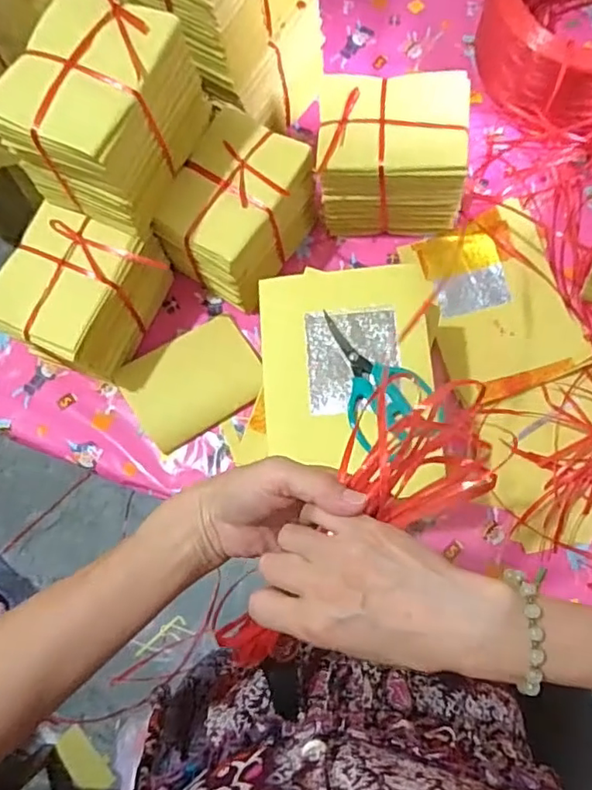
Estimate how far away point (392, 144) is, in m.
0.626
